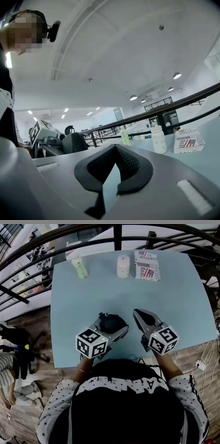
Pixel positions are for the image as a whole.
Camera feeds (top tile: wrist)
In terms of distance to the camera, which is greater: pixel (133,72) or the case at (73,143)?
Pixel (133,72)
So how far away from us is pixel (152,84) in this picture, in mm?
About 4293 millimetres
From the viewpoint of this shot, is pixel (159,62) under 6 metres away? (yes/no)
Yes
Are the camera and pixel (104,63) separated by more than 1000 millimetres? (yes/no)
Yes
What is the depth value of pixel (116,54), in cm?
About 220 centimetres
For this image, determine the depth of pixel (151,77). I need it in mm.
About 3596 millimetres
